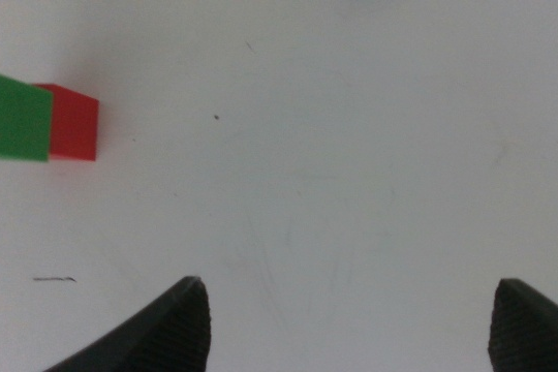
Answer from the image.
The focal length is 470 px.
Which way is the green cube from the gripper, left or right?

Left.

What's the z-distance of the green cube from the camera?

Approx. 30.1 cm.

